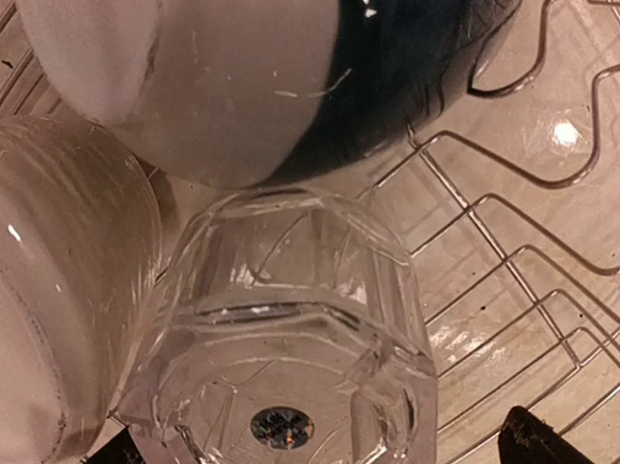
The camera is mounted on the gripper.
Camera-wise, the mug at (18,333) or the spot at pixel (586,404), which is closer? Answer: the mug at (18,333)
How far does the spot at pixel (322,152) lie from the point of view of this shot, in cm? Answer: approximately 6.9 centimetres
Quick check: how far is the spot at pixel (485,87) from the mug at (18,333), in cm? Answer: approximately 18.4 centimetres
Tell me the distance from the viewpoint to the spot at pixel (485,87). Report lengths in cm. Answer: approximately 16.8 centimetres
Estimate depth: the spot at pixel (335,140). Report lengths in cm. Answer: approximately 6.6 centimetres
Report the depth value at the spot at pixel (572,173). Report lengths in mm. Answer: approximately 181 millimetres
